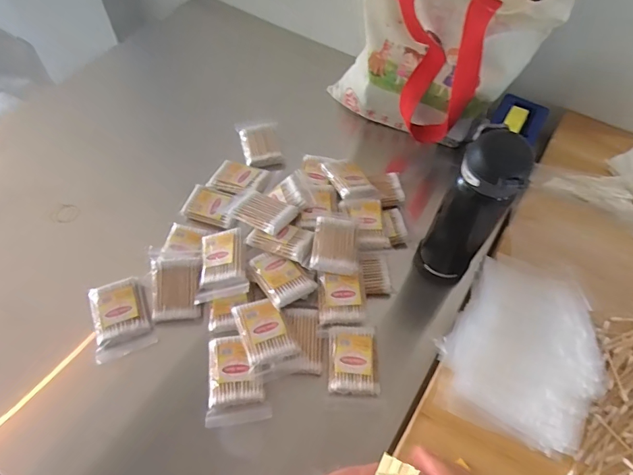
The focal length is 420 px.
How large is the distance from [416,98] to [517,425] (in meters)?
0.43

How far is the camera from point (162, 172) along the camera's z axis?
101.6 centimetres

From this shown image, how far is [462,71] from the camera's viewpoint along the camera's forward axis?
0.54m

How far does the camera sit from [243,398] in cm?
44.8

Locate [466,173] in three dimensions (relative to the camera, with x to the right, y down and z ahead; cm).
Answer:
(14.5, -6.2, 40.6)

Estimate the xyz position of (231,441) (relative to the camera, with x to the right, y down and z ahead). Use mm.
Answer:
(-90, 216, 446)

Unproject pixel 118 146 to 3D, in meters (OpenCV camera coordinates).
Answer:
(-0.421, -0.193, 0.897)

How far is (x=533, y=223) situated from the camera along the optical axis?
52.2cm

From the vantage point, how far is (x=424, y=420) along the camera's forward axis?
0.40m

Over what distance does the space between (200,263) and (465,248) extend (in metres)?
0.32

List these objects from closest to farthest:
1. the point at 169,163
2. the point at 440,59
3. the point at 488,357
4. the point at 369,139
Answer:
1. the point at 488,357
2. the point at 440,59
3. the point at 369,139
4. the point at 169,163

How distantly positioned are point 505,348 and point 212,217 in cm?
39.0

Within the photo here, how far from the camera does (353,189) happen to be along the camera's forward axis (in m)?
0.57

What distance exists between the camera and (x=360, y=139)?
0.73 meters

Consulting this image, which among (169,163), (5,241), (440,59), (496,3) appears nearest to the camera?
(496,3)

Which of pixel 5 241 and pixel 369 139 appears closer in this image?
pixel 369 139

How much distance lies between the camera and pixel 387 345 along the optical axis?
69.3 cm

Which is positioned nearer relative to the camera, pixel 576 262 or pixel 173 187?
pixel 576 262

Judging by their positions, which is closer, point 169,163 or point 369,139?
point 369,139

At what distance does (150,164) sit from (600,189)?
866 millimetres

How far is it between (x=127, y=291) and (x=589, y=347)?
1.668ft

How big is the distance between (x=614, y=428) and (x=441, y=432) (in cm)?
16.2

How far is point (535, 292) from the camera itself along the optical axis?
0.46 m
